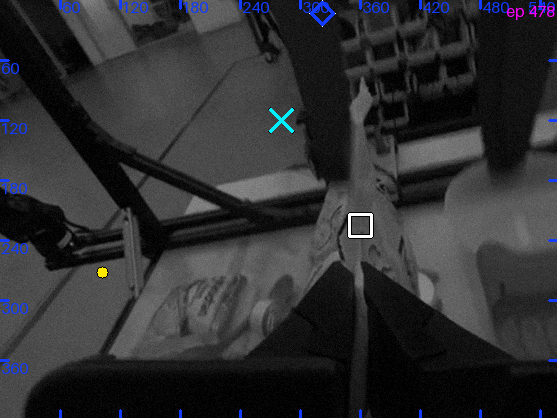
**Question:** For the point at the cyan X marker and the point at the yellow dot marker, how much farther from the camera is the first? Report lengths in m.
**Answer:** The point at the cyan X marker is 0.69m farther back.

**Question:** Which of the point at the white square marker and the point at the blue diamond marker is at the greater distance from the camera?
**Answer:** The farther one is the point at the white square marker.

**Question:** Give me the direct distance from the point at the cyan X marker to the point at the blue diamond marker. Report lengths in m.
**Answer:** Around 3.05m.

